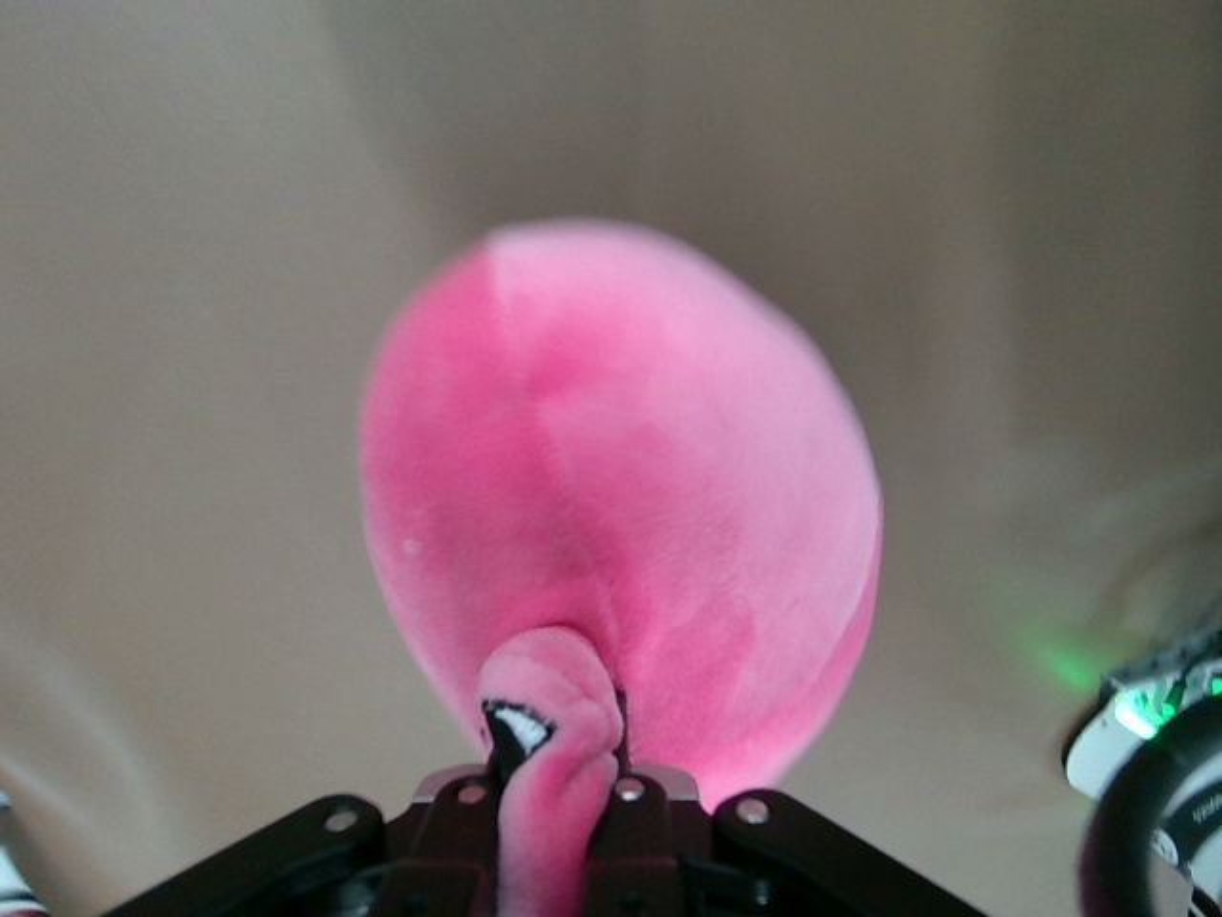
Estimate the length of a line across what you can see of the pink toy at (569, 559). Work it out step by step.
True span ~ 12.8 cm
Endpoints: (397, 622), (867, 451)
Span in pixels = sqrt((867 - 397)**2 + (622 - 451)**2) = 500 px
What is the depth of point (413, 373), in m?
0.200
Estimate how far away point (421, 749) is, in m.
0.604
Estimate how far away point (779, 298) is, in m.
0.527
